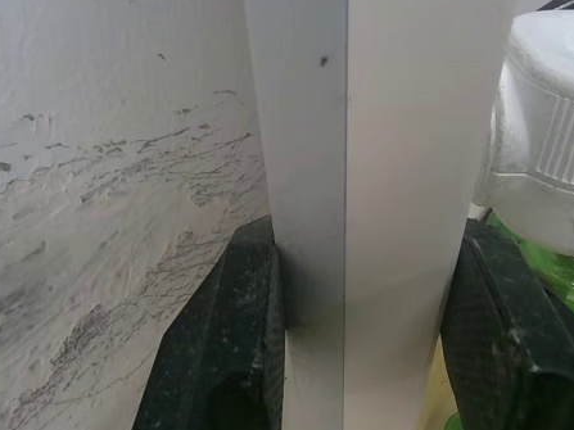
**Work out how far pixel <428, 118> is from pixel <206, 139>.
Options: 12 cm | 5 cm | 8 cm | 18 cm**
12 cm

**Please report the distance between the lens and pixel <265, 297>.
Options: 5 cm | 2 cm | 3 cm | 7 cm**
7 cm

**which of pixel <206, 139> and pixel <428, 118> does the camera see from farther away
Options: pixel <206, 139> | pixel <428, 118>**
pixel <206, 139>

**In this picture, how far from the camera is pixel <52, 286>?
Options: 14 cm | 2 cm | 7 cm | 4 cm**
14 cm

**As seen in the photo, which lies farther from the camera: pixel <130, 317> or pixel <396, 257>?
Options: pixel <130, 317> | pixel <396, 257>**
pixel <130, 317>

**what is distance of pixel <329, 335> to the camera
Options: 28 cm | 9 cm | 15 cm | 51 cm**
9 cm

